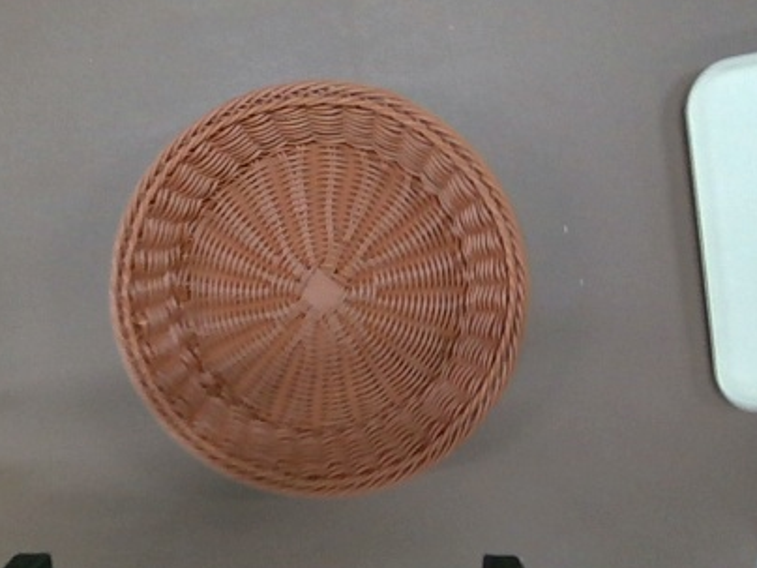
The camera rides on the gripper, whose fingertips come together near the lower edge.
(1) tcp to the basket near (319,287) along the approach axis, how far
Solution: 395 millimeters
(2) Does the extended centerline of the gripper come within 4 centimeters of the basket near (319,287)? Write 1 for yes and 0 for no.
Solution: 1
